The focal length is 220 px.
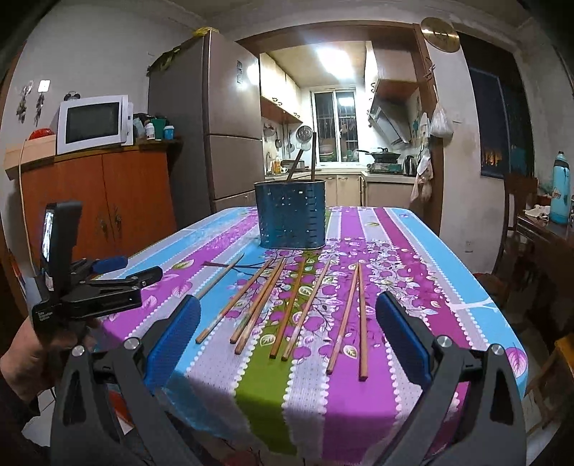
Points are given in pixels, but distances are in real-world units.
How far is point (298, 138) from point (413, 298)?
3699 mm

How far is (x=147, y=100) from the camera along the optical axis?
1.097 metres

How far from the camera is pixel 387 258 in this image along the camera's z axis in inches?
15.43

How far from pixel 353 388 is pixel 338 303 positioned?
0.133 metres

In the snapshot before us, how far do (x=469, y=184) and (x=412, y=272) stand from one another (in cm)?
149.4

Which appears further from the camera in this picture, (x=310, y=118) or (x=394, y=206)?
(x=310, y=118)

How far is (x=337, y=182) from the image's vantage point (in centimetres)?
318.9

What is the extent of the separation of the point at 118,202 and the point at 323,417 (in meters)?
1.058

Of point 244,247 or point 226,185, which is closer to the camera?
point 244,247

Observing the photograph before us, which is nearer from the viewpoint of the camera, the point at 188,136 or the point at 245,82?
the point at 188,136

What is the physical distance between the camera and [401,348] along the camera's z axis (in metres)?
0.080

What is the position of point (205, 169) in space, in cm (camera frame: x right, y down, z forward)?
(-42.9, -35.5, 105.4)

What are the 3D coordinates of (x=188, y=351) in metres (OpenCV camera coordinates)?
(-0.111, 0.129, 0.205)

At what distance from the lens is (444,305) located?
236 mm

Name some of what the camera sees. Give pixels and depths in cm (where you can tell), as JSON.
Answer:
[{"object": "blue perforated utensil holder", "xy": [290, 215], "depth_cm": 44.7}, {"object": "fridge", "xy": [222, 125], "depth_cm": 105.6}, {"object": "table", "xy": [446, 253], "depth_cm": 38.0}, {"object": "blue bottle", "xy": [561, 186]}]

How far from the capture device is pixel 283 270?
1.246 feet

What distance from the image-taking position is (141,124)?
2.772ft

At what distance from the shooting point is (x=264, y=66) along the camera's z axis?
190.3 cm
